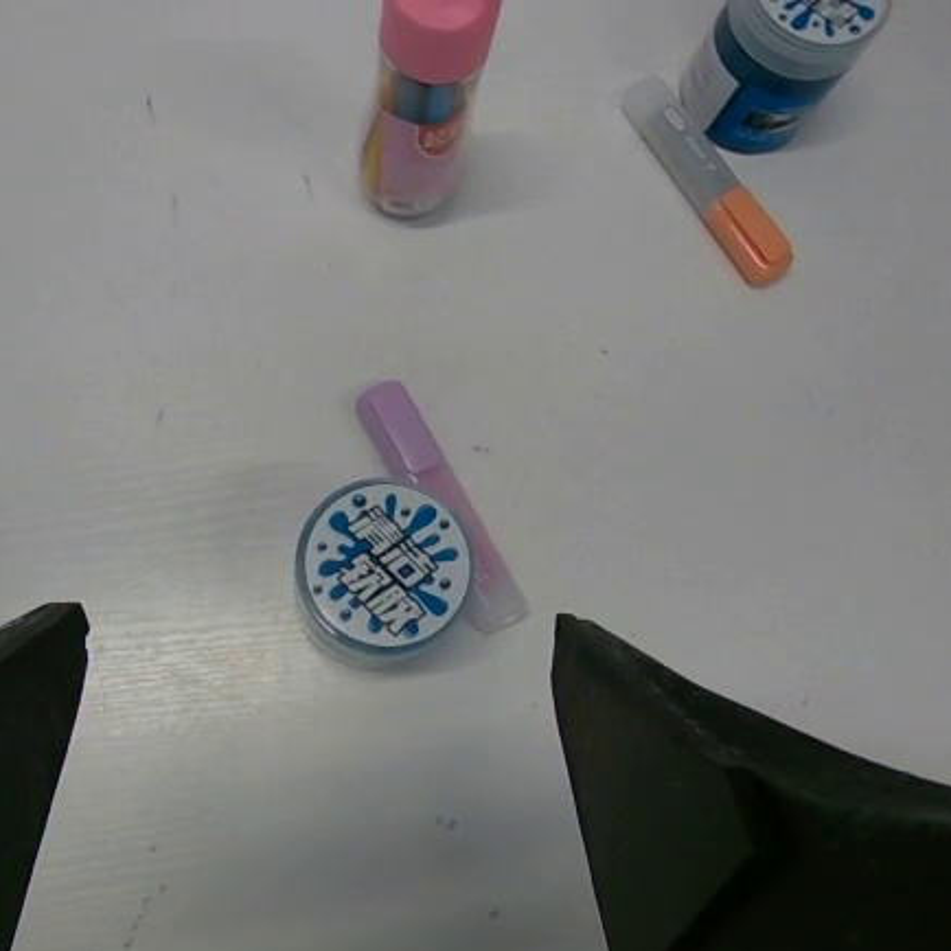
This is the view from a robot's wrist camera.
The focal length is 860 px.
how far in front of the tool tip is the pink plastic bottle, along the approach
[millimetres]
244

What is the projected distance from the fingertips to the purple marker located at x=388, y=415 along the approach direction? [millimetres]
194

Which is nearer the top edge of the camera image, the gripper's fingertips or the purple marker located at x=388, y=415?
the purple marker located at x=388, y=415

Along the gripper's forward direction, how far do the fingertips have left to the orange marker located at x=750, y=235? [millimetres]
281

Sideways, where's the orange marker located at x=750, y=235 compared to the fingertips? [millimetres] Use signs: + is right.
+192

